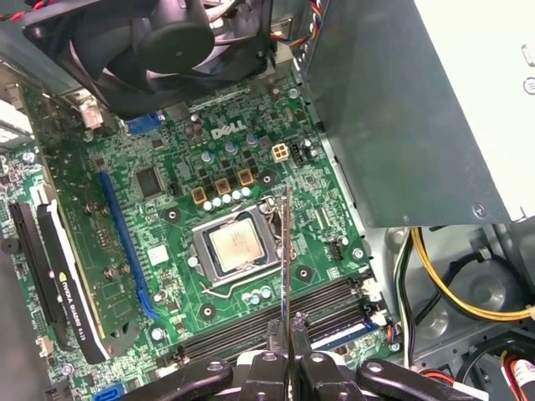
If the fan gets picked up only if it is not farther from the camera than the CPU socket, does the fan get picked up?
yes
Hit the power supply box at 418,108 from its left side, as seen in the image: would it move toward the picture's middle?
no
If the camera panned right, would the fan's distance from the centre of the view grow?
yes
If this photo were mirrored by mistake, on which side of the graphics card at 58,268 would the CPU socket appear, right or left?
left
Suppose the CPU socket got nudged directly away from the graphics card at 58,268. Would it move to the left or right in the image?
right
